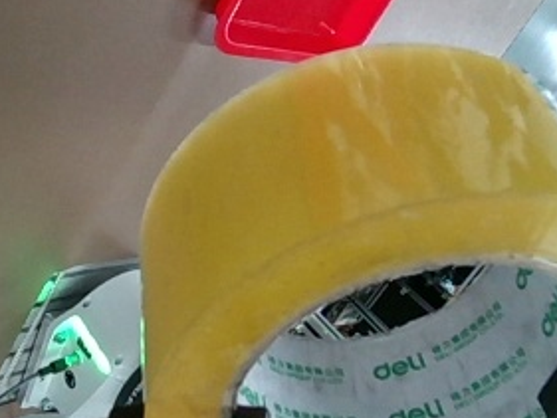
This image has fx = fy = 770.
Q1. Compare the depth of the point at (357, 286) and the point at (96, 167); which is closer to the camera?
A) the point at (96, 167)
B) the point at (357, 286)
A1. B) the point at (357, 286)

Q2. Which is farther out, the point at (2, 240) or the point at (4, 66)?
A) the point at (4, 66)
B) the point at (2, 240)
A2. B) the point at (2, 240)

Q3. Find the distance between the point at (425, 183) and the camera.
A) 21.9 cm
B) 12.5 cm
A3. B) 12.5 cm

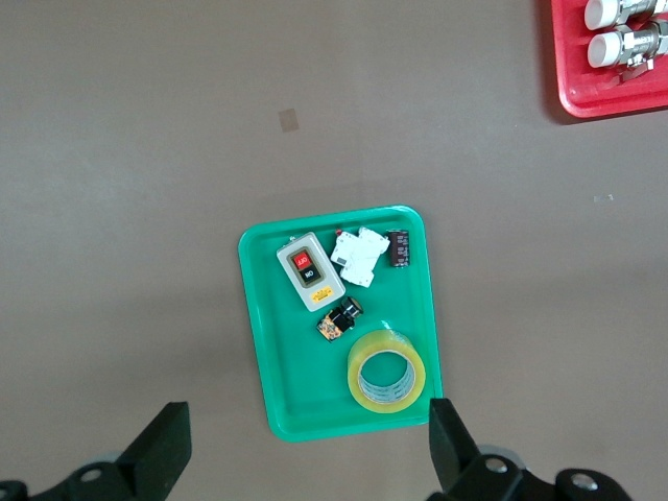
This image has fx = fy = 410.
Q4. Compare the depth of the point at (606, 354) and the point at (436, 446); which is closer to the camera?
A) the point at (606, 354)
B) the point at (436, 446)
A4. B) the point at (436, 446)

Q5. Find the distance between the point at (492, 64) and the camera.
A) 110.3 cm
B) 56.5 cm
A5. B) 56.5 cm

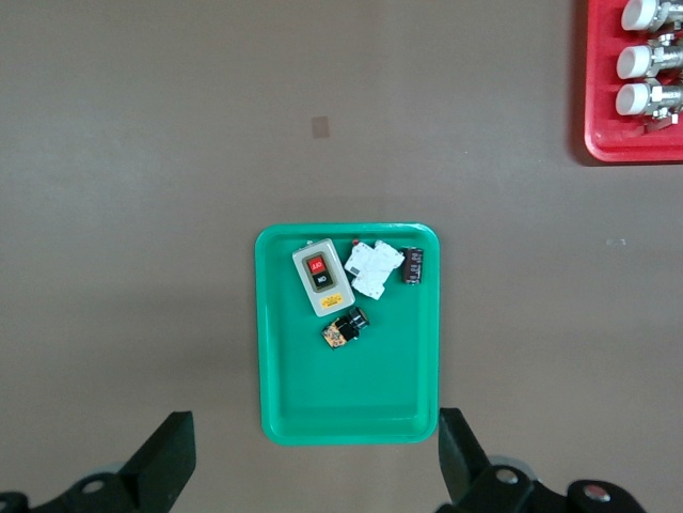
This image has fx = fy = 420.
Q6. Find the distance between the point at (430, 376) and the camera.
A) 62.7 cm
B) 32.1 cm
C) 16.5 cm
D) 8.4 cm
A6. A) 62.7 cm

